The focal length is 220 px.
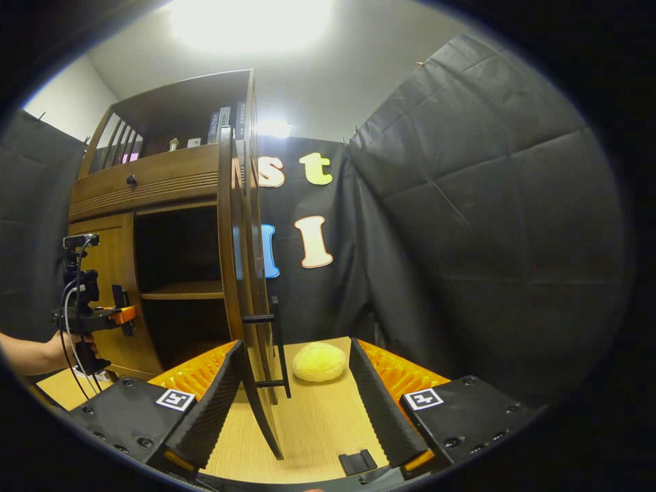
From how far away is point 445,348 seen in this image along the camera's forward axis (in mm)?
681

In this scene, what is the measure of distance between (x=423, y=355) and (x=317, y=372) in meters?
0.504

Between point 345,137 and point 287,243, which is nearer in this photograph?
point 287,243

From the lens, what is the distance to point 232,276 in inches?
6.25

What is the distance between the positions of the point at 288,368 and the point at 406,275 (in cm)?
65.2

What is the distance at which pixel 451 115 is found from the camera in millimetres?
537

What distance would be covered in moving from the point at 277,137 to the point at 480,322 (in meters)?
1.608

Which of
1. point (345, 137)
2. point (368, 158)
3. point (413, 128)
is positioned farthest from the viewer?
point (345, 137)

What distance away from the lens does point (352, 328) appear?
128.3 cm

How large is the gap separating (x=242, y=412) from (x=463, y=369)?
757mm

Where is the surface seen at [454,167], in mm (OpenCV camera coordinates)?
(419, -286, 587)

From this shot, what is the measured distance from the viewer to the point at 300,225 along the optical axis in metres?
1.252

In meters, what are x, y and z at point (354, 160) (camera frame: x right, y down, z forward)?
(0.190, -0.627, 1.338)

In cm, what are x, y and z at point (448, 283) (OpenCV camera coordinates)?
(42.0, 14.2, 67.0)

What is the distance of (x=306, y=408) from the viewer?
438mm

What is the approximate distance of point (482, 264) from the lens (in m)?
0.533

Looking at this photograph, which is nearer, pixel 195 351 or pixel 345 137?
pixel 195 351

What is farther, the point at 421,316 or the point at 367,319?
the point at 367,319

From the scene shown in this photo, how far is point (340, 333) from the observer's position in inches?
50.85

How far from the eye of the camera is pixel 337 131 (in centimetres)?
157.3

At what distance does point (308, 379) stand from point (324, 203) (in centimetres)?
108.2

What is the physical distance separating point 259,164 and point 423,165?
93.5 centimetres

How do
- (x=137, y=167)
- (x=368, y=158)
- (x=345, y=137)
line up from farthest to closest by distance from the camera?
(x=345, y=137)
(x=368, y=158)
(x=137, y=167)
